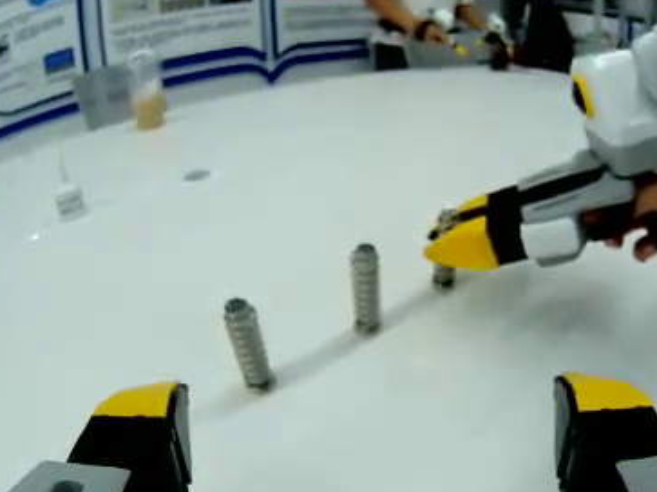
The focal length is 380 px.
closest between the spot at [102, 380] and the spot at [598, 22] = the spot at [102, 380]
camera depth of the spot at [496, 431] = 15.9 cm
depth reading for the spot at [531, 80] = 109.9 cm
